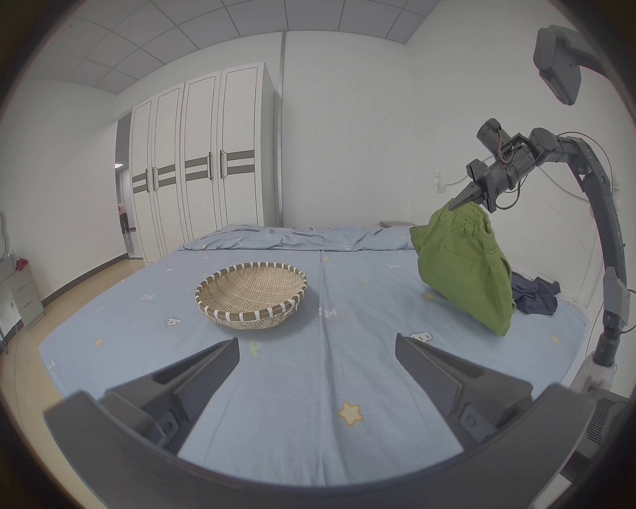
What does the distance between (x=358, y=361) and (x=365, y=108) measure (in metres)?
2.266

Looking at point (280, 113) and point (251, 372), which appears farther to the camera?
point (280, 113)

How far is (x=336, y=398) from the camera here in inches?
8.46

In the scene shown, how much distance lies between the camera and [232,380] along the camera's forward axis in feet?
0.755

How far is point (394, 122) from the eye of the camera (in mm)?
1576

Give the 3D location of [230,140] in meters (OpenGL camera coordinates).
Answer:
(-0.720, 0.950, -1.163)

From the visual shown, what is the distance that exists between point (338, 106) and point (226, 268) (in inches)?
80.15

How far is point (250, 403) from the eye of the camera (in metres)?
0.198

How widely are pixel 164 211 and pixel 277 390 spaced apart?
191.2 cm

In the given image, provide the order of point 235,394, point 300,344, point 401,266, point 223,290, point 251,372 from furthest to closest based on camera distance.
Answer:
point 401,266
point 223,290
point 300,344
point 251,372
point 235,394

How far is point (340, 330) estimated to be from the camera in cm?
36.3

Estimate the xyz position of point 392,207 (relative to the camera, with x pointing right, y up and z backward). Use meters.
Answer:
(0.890, 0.560, -1.909)

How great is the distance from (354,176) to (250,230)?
1298 mm

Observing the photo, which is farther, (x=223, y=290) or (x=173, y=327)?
(x=223, y=290)

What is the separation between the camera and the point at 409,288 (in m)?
0.529

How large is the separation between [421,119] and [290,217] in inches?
73.00

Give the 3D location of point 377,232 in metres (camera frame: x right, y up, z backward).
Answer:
(0.376, 0.140, -1.046)

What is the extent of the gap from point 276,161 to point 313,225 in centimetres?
82.0

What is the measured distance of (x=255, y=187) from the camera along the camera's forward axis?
4.297ft

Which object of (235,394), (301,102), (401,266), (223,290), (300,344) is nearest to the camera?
(235,394)

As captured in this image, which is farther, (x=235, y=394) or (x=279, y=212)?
(x=279, y=212)

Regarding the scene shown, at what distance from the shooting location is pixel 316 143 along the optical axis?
1663mm

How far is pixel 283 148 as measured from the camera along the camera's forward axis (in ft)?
5.452
